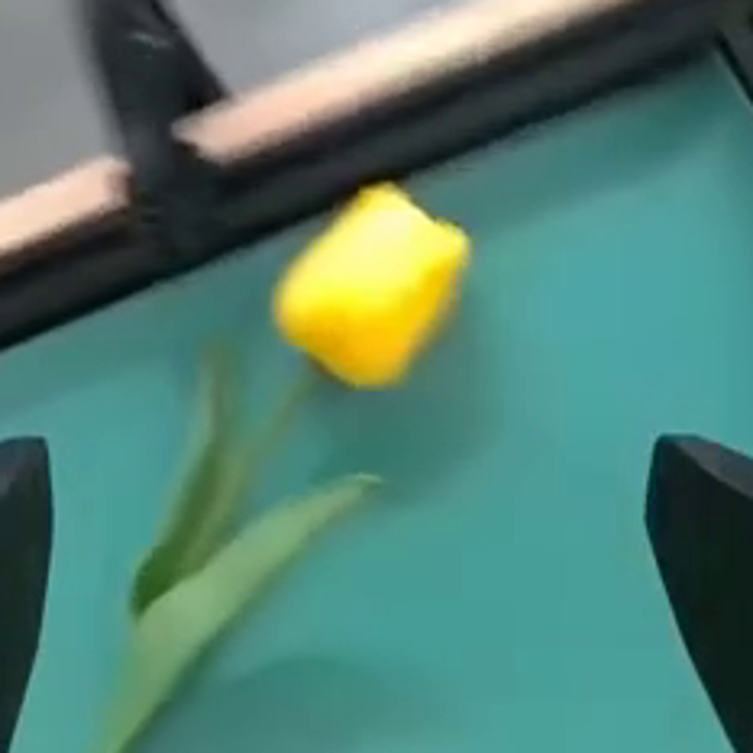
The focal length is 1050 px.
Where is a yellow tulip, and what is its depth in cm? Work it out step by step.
Location: (366, 289)
Edges: (317, 363), (424, 213)
Span in pixels = √((424 − 317)² + (363 − 213)²) = 184 px
True span ≈ 4.3 cm
Depth = focal length × true span / span in pixels = 1050 × 4.3 / 184 = 24.5 cm
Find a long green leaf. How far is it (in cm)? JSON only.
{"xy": [201, 605], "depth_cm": 24.1}
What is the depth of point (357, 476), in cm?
24.6
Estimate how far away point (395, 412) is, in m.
0.258
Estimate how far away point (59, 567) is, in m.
0.272
